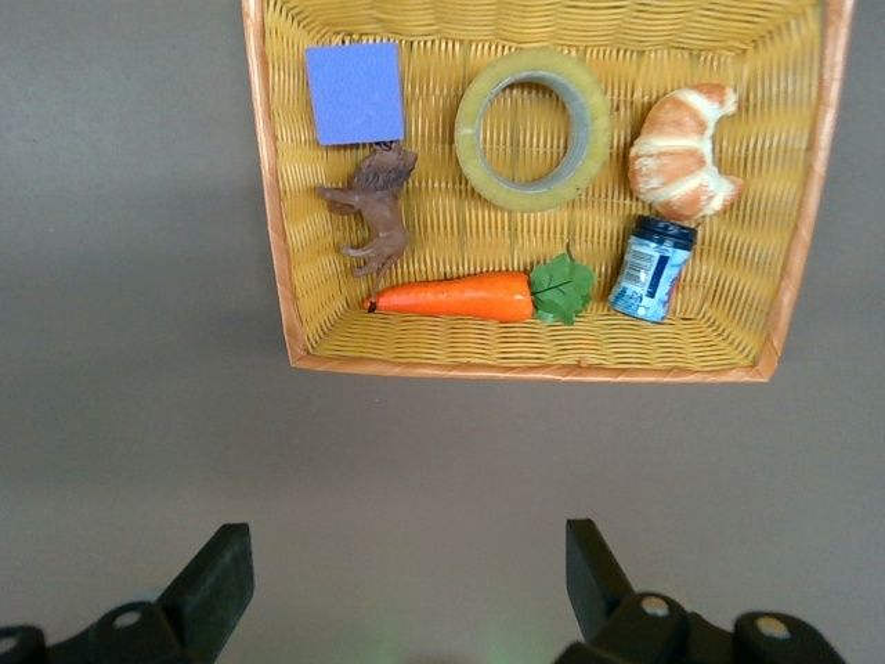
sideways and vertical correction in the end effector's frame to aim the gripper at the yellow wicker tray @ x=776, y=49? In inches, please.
Move the gripper 9.6 inches right and 9.2 inches up.
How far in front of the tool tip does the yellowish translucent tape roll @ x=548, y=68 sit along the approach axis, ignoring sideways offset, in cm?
Looks like 22.6 centimeters.
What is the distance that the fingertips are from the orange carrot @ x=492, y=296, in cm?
Roughly 29.4 centimeters.
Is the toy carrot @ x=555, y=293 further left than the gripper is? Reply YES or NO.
NO
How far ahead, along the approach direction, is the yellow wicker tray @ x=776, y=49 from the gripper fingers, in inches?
I'd say 9.2 inches.
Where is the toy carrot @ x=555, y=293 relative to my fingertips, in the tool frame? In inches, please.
The TCP reaches the toy carrot @ x=555, y=293 after a tool-frame translation of 4.0 inches right, 2.4 inches up and 11.0 inches forward.
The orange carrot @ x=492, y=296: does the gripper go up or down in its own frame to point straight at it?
For pointing at the orange carrot @ x=492, y=296, the required vertical shift in the tool frame is up.
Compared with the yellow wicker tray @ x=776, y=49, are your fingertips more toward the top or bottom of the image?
The fingertips are nearer the bottom of the image than the yellow wicker tray @ x=776, y=49.
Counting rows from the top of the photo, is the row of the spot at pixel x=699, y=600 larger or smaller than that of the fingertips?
The row number is larger for the spot at pixel x=699, y=600.
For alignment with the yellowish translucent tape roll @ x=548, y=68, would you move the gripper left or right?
Right, no doubt.
